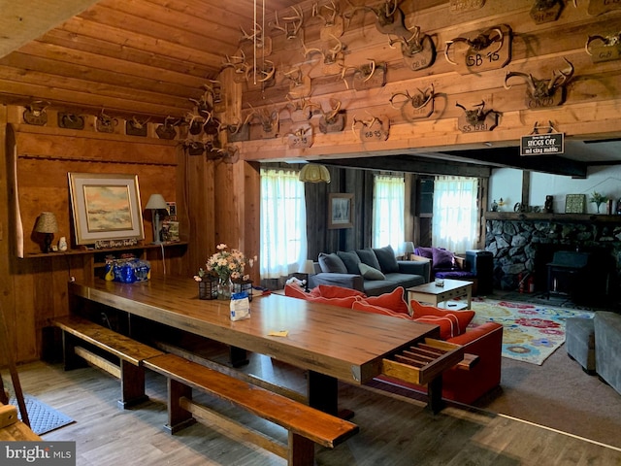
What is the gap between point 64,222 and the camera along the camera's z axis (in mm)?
4211

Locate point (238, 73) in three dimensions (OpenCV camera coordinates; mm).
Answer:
(-686, -1515, 4391)

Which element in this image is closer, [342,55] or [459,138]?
[459,138]

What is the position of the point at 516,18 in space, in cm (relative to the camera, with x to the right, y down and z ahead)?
(122, -127, 274)

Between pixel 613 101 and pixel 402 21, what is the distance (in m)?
1.45

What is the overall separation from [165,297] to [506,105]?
9.18 feet

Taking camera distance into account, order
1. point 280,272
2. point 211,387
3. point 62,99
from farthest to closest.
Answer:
point 280,272 > point 62,99 > point 211,387

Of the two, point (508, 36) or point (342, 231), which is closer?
point (508, 36)

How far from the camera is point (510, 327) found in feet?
19.6

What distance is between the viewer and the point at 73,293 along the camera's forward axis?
4305mm

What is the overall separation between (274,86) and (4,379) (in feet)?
10.9

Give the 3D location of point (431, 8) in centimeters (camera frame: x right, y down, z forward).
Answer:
(80, -149, 307)

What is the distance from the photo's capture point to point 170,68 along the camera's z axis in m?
4.12

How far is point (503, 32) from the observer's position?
2770mm

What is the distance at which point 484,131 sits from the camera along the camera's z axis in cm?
291

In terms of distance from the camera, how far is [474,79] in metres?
2.93

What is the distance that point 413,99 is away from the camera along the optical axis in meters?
3.19

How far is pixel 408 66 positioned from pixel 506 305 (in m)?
5.25

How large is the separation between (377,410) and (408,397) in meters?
0.29

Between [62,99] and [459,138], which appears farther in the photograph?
[62,99]

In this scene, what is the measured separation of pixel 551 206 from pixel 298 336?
23.9 ft

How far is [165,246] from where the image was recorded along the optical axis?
491 cm

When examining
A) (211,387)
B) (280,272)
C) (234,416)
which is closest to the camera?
(211,387)
